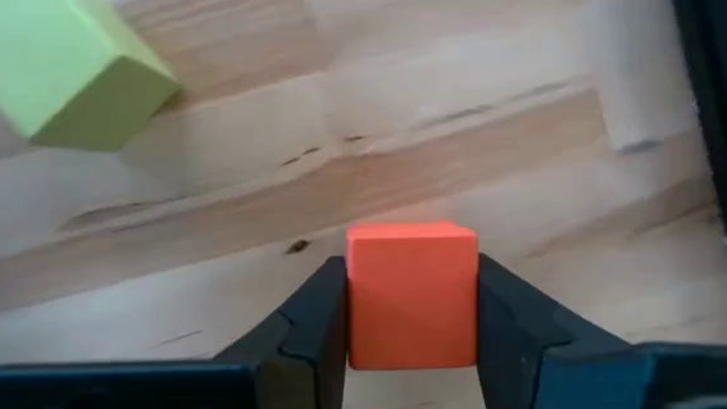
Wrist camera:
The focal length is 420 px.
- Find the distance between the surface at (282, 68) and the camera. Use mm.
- Depth: 128 mm.
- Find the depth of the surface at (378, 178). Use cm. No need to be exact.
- Depth: 13 cm.
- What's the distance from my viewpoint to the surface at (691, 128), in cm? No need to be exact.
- About 13 cm from the camera.
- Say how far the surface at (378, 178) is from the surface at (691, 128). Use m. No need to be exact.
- 0.10 m
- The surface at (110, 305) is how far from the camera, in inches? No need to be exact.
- About 5 in.
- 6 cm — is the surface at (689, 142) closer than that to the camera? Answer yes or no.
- No
